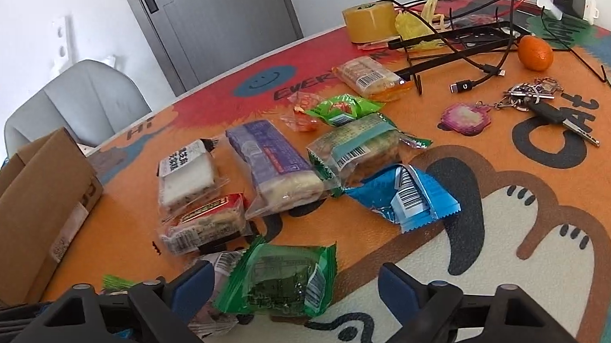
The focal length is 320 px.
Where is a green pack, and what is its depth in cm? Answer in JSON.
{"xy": [274, 278], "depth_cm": 15.1}
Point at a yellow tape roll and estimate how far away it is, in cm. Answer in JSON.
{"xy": [368, 21], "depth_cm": 41.6}
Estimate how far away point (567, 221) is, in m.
0.144
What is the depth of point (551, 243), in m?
0.140
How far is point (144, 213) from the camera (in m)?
0.291
